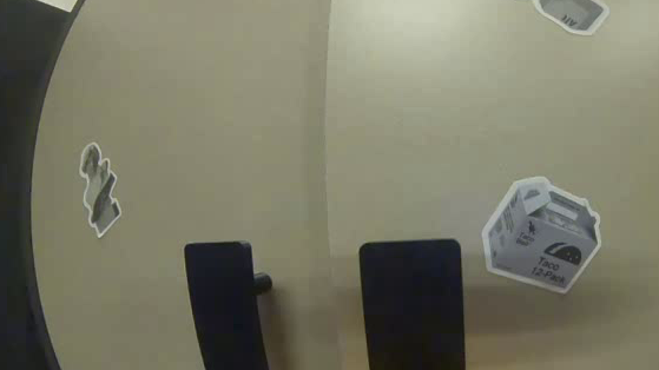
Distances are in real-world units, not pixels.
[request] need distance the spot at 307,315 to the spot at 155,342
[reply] approx. 11.2 centimetres
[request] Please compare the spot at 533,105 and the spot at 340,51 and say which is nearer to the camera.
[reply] the spot at 533,105
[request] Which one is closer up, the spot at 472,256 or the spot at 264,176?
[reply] the spot at 472,256
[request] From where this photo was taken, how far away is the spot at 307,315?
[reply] approx. 18.4 centimetres
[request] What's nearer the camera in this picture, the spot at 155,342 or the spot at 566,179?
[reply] the spot at 566,179
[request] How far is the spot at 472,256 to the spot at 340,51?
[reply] approx. 14.3 centimetres
